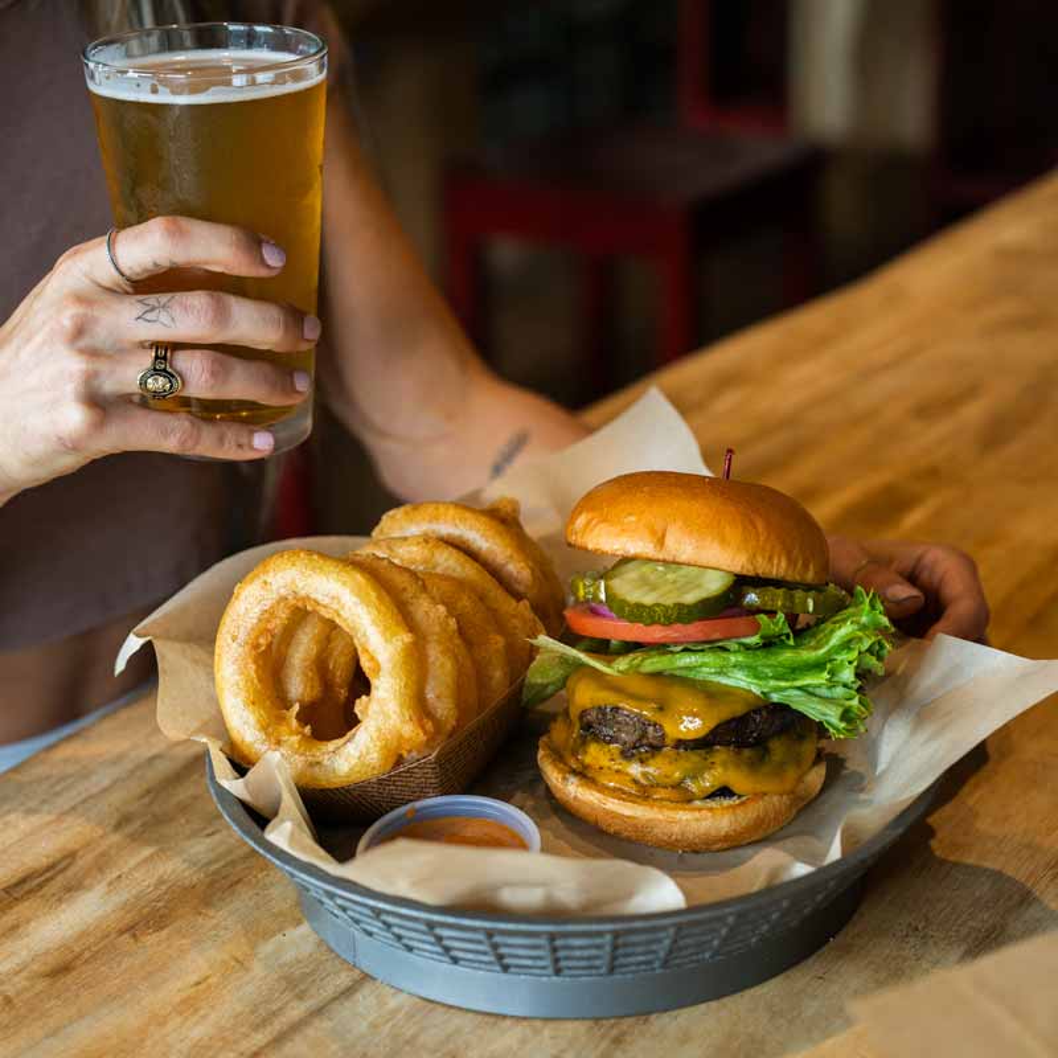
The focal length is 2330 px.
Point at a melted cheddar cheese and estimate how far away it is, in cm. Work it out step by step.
Pixel: (680, 722)
Edges: (556, 720), (812, 762)
Size in the image = √((812 − 556)² + (762 − 720)²) = 259 px
Physical size ≈ 9.5 cm
Depth = focal length × physical size ÷ size in the image = 2330 × 9.5 ÷ 259 = 85.5 cm
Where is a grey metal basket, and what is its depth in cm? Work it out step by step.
Pixel: (571, 947)
Edges: (307, 921), (831, 936)
Size in the image = √((831 − 307)² + (936 − 921)²) = 524 px
Physical size ≈ 17.5 cm
Depth = focal length × physical size ÷ size in the image = 2330 × 17.5 ÷ 524 = 77.8 cm
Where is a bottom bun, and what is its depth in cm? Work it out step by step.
Pixel: (675, 815)
Edges: (556, 796), (791, 817)
Size in the image = √((791 − 556)² + (817 − 796)²) = 236 px
Physical size ≈ 8.5 cm
Depth = focal length × physical size ÷ size in the image = 2330 × 8.5 ÷ 236 = 83.9 cm
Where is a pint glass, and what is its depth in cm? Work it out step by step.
Pixel: (218, 162)
Edges: (183, 27), (294, 443)
Size in the image = √((294 − 183)² + (443 − 27)²) = 431 px
Physical size ≈ 15.3 cm
Depth = focal length × physical size ÷ size in the image = 2330 × 15.3 ÷ 431 = 82.7 cm
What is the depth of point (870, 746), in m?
0.89
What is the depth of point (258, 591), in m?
0.86
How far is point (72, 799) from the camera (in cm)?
92.0
